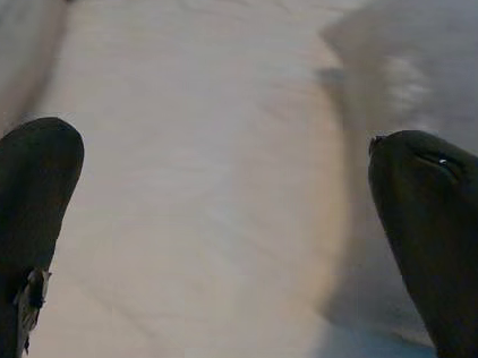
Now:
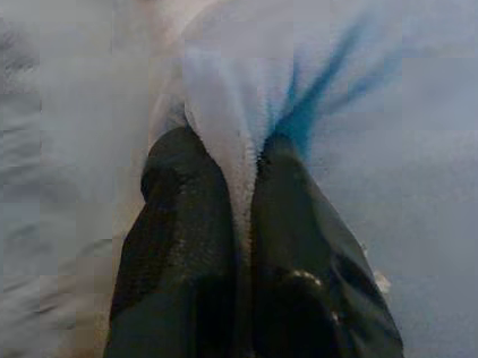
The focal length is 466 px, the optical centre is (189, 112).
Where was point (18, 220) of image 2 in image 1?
out of view
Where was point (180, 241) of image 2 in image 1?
on the gripper
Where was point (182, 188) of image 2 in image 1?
on the gripper
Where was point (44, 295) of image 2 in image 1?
out of view
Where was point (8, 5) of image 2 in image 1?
out of view
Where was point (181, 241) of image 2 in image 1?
on the gripper
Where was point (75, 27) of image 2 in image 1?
out of view
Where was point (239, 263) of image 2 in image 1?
on the gripper
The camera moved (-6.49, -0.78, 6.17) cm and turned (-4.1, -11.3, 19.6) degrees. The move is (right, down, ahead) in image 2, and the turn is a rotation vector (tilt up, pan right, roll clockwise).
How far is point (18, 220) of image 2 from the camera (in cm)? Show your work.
Match in image 1: out of view, so can't triangulate
Estimated depth: about 23.4 cm
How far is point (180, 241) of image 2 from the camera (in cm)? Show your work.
Match in image 1: it moves with the camera, so can't triangulate
Estimated depth: about 6.3 cm
